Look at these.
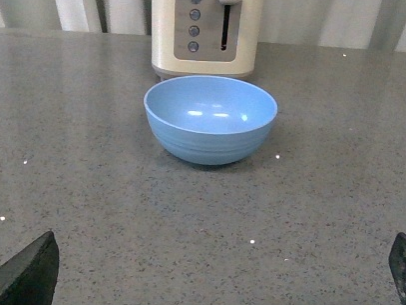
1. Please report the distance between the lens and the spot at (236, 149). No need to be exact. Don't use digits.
thirty-eight centimetres
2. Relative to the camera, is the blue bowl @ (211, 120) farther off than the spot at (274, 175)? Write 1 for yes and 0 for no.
1
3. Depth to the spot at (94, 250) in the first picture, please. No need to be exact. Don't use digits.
thirty centimetres
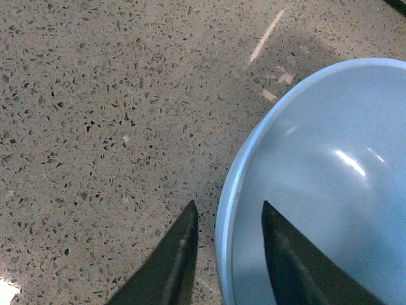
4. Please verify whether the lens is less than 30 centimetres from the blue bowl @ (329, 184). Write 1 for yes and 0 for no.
1
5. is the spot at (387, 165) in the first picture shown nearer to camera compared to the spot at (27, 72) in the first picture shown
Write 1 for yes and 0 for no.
1
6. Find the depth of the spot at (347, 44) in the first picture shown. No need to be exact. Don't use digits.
seventy-eight centimetres
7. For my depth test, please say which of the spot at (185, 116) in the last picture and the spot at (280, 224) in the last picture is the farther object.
the spot at (185, 116) in the last picture
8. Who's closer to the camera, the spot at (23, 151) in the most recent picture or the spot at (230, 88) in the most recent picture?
the spot at (23, 151) in the most recent picture
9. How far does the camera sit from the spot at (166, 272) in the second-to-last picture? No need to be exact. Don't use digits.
twenty-nine centimetres
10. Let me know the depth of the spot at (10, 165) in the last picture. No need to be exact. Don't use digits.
eleven centimetres
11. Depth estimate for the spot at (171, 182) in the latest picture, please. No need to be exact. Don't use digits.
thirteen centimetres
